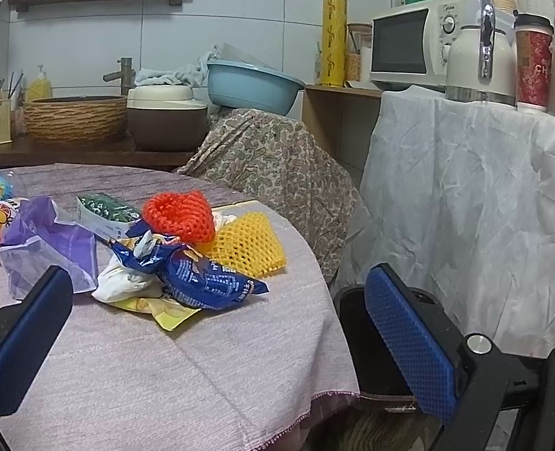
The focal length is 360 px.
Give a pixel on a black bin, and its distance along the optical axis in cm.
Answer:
(359, 332), 72.7 cm

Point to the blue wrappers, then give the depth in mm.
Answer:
[206, 273], 330 mm

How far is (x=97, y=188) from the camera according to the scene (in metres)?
0.618

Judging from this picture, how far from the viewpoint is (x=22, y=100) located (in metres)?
1.104

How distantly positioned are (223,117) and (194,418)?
0.997 meters

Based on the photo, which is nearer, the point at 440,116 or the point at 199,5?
the point at 440,116

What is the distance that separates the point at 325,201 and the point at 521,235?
2.400ft

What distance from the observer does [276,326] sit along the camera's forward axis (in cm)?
33.1

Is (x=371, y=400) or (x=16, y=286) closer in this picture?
(x=16, y=286)

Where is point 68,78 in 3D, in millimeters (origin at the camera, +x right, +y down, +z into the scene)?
(-822, -566, 1175)

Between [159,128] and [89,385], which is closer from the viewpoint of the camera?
[89,385]

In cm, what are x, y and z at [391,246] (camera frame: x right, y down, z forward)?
(27.3, 5.6, 84.2)

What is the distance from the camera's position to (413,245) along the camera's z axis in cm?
77.4

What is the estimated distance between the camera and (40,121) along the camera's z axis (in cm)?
88.0

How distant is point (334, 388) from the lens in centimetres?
35.5

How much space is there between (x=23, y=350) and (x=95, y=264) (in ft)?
1.044

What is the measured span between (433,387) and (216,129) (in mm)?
1012

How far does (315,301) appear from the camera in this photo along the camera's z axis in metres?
0.374

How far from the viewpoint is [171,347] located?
0.284 meters
